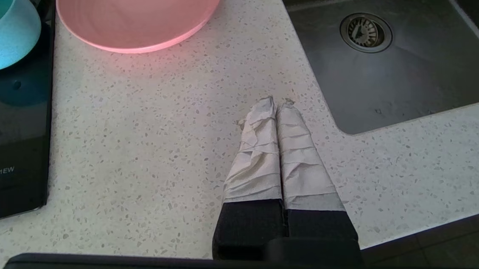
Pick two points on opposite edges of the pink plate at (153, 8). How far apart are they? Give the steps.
Actual span ≈ 18.7 cm
Edge pixels: (57, 8), (215, 8)
Span in pixels = 215 − 57 = 158 px
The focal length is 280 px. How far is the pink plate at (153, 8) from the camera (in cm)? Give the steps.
Distance = focal length × actual span ÷ span in pixels = 280 × 18.7 ÷ 158 = 33.1 cm
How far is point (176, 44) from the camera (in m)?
0.334
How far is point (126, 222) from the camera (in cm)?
24.4
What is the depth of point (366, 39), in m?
0.616
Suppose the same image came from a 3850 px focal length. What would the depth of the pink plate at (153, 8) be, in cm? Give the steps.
Distance = focal length × actual span ÷ span in pixels = 3850 × 18.7 ÷ 158 = 455.7 cm
